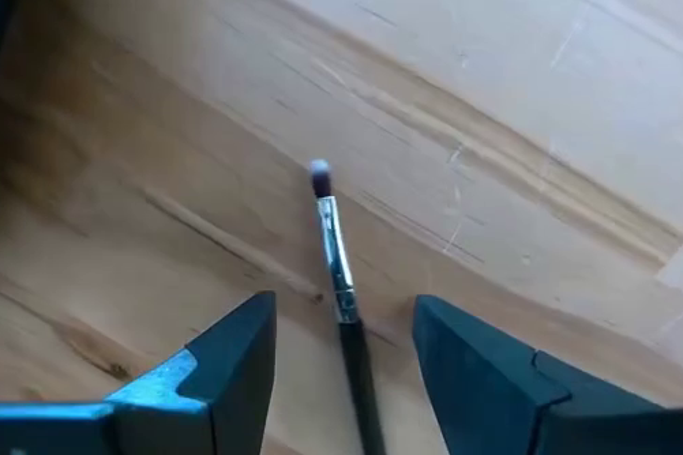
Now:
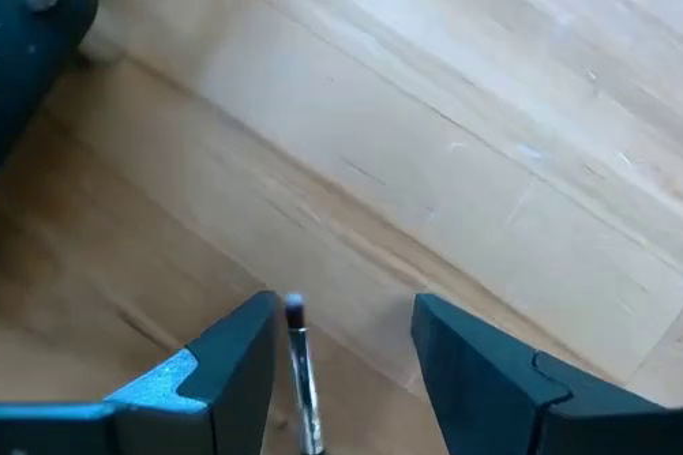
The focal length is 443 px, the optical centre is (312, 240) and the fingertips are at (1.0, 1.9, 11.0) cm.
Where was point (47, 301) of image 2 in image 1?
[77, 193]
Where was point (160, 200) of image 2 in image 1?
[172, 75]
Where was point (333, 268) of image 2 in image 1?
[361, 134]
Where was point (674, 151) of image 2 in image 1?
out of view
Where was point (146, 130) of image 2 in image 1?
out of view
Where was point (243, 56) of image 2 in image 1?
out of view
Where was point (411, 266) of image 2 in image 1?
[444, 122]
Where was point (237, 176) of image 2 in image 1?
[251, 40]
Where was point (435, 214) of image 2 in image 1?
[468, 61]
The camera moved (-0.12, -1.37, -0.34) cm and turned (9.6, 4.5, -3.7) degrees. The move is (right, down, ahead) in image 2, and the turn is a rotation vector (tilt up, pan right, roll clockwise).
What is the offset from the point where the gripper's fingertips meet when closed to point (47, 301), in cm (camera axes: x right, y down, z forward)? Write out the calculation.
Match in image 1: (77, 193)
Lens distortion: small
With the camera's turn undone = (77, 193) rotated by (-9.6, -4.5, 3.7) degrees = (33, 250)
Parallax in y = 250 - 301 = -51 px
Pixels from centre = 250 - 240 = 10 px
Depth = (focal length * move down - pixels from centre * move ahead) / parallax = (443 * (-1.37) - 10 * (-0.34)) / (-51) = (-606.91 - (-3.4)) / (-51) = -603.51 / (-51) = 11.8 cm
Right of the camera = (x - centre x) * depth / focal length = (47 - 312) * 11.8 / 443 = -7.1 cm
Down from the camera = (y - centre y) * depth / focal length = (301 - 240) * 11.8 / 443 = 1.6 cm
From the fingertips = (right, down, depth) - fingertips = (-7.1, 1.6, 11.8) - (1.0, 1.9, 11.0) = (-8.1, -0.3, 0.8) cm
Between the fingers? no
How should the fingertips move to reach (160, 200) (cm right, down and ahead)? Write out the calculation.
Match in image 1: (172, 75)
Lens distortion: small
With the camera's turn undone = (172, 75) rotated by (-9.6, -4.5, 3.7) degrees = (149, 143)
Parallax in y = 143 - 200 = -57 px
Pixels from centre = 143 - 240 = -97 px
Depth = (focal length * move down - pixels from centre * move ahead) / parallax = (443 * (-1.37) - (-97) * (-0.34)) / (-57) = (-606.91 - 32.98) / (-57) = -639.89 / (-57) = 11.2 cm
Right of the camera = (x - centre x) * depth / focal length = (160 - 312) * 11.2 / 443 = -3.8 cm
Down from the camera = (y - centre y) * depth / focal length = (200 - 240) * 11.2 / 443 = -1.0 cm
From the fingertips = (right, down, depth) - fingertips = (-3.8, -1.0, 11.2) - (1.0, 1.9, 11.0) = (-4.8, -2.9, 0.2) cm
Between the fingers? no
